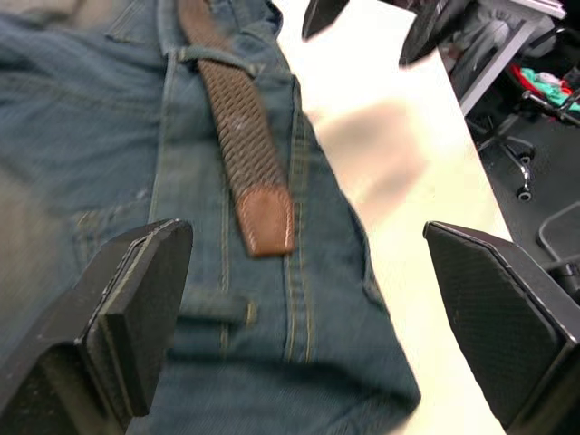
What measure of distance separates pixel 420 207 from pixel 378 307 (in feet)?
0.36

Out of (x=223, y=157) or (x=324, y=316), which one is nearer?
(x=324, y=316)

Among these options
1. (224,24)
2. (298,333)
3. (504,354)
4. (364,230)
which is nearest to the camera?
(504,354)

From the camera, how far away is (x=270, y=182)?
222mm

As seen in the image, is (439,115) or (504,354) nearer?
(504,354)

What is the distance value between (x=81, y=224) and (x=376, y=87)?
1.008ft

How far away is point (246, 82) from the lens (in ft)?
0.89

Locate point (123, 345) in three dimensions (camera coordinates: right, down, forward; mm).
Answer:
(-28, 22, 61)

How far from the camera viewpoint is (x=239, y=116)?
24.7 centimetres

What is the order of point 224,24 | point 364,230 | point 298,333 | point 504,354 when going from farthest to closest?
point 224,24
point 364,230
point 298,333
point 504,354

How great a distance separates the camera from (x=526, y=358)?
0.06 meters

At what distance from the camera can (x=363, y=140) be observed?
12.16 inches

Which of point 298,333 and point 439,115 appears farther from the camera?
point 439,115

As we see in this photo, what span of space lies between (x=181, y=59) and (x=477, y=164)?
0.899ft

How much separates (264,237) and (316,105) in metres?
0.17

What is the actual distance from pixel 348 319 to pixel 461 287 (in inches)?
4.13

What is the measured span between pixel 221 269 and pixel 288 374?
60 millimetres

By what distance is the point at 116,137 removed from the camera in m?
0.23

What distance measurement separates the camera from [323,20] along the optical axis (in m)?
0.25

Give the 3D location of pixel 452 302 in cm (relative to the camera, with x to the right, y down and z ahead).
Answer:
(4.1, 2.1, 8.9)

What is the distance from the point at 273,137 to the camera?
25.1 centimetres

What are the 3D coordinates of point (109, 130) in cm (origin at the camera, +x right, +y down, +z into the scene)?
(-11.8, -5.8, 23.5)

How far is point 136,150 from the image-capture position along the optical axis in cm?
22.7
